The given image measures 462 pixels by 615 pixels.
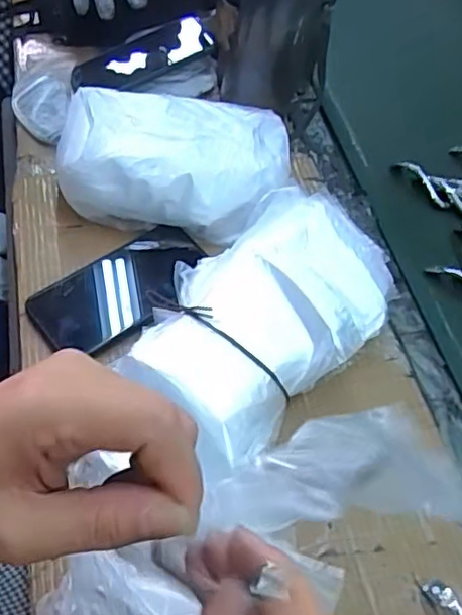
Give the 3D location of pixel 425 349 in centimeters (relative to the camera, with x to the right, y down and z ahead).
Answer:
(16.3, 3.5, 56.7)

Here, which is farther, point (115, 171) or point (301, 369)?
point (115, 171)

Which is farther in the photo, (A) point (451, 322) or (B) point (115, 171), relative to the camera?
(A) point (451, 322)

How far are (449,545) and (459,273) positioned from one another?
246 mm

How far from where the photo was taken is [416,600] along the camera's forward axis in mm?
453

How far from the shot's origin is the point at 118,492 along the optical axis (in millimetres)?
211

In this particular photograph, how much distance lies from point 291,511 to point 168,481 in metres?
0.07

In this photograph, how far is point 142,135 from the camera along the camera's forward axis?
1.812 ft

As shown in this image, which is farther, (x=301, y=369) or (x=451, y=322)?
(x=451, y=322)

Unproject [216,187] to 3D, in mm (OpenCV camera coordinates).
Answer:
(-16, -111, 562)

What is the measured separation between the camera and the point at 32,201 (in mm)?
584

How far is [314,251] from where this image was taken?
51.7 cm

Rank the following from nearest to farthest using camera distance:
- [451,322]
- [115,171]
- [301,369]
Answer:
[301,369]
[115,171]
[451,322]

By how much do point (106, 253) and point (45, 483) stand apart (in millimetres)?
361

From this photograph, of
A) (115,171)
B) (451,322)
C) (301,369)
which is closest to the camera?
(301,369)

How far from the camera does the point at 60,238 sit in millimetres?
564

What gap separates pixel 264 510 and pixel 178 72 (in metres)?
0.56

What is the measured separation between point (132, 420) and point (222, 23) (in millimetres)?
581

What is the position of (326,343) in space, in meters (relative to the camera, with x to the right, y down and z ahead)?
(0.068, 0.026, 0.481)

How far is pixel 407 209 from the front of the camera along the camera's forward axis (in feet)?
2.19

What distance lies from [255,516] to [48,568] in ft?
0.74

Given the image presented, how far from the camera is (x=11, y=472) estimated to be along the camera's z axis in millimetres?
203

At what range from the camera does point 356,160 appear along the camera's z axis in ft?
2.23
